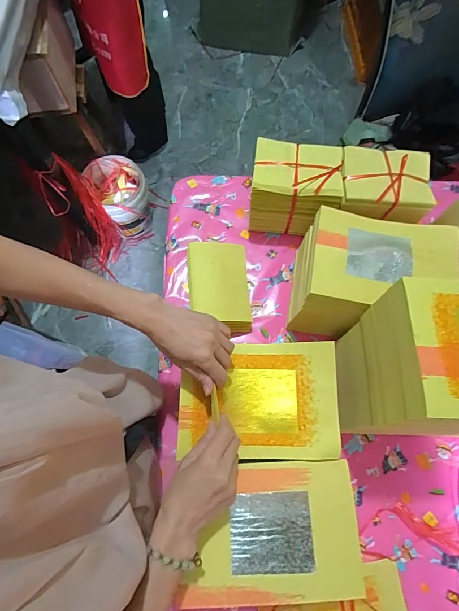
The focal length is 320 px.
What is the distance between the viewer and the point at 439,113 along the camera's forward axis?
1.026 m

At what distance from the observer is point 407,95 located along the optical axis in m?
1.027

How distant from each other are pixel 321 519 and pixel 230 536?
12.1 cm

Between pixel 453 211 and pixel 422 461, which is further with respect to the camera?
pixel 453 211

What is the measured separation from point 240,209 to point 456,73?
2.698ft

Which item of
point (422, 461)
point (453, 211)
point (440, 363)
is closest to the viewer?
point (440, 363)

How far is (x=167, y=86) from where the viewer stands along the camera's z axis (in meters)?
1.705

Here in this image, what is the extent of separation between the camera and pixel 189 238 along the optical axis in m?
0.693

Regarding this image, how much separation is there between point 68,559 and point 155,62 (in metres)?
2.260

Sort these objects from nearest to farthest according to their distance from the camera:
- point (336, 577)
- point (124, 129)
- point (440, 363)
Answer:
1. point (440, 363)
2. point (336, 577)
3. point (124, 129)

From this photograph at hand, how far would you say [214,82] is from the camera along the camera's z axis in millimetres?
1736

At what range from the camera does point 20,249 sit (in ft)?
1.200

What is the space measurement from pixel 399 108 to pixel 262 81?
916 millimetres

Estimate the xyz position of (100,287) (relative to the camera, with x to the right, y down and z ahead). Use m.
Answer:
(-0.153, -0.022, 0.387)

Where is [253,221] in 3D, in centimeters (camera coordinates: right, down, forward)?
(4.9, -17.2, 66.1)

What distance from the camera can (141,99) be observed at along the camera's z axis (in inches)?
59.32

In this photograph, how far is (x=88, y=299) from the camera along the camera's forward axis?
1.241 feet

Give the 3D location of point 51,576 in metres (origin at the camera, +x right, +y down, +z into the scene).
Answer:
(-0.115, 0.174, 0.209)

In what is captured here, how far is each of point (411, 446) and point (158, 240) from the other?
1.261 m

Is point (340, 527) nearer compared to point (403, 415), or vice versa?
point (403, 415)

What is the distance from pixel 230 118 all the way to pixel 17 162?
101.6 cm

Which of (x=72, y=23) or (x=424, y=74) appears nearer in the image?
(x=424, y=74)

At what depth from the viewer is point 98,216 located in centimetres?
130.4
